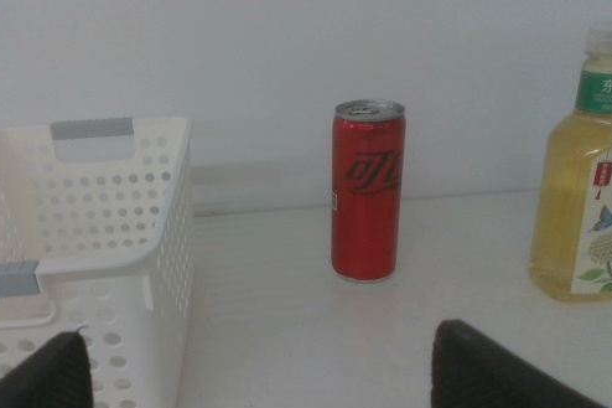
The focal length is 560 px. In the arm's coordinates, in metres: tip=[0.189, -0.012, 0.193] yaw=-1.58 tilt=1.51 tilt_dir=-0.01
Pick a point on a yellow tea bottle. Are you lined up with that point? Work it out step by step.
Yellow tea bottle: pixel (594, 190)
Going straight down, the gripper lands: below the image
Offset right in the image ≈ 0.237 m
Offset up in the image ≈ 0.267 m
Image right, in the arm's axes = (cos(yaw), sin(yaw)) = (cos(-1.58), sin(-1.58)) = (-0.009, -1.000)
Image up, in the arm's axes = (-sin(yaw), cos(yaw)) = (1.000, -0.009)
Move = offset right × image right + offset up × image up = 0.237 × (-0.009, -1.000) + 0.267 × (1.000, -0.009) = (0.265, -0.239) m
Goal = tip + move = (0.189, -0.012) + (0.265, -0.239) = (0.454, -0.251) m
Distance to move = √(0.265² + (-0.239)²) = 0.357 m
Lined up (within 0.02 m)? 0.357 ≥ 0.02, so no
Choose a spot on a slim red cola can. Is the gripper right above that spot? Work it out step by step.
Slim red cola can: pixel (367, 191)
Going straight down, the gripper lands: below the image
Offset right in the image ≈ 0.088 m
Offset up in the image ≈ 0.310 m
Image right, in the arm's axes = (cos(yaw), sin(yaw)) = (cos(-1.58), sin(-1.58)) = (-0.009, -1.000)
Image up, in the arm's axes = (-sin(yaw), cos(yaw)) = (1.000, -0.009)
Move = offset right × image right + offset up × image up = 0.088 × (-0.009, -1.000) + 0.310 × (1.000, -0.009) = (0.309, -0.091) m
Goal = tip + move = (0.189, -0.012) + (0.309, -0.091) = (0.498, -0.103) m
Distance to move = √(0.309² + (-0.091)²) = 0.322 m
Lined up (within 0.02 m)? 0.322 ≥ 0.02, so no
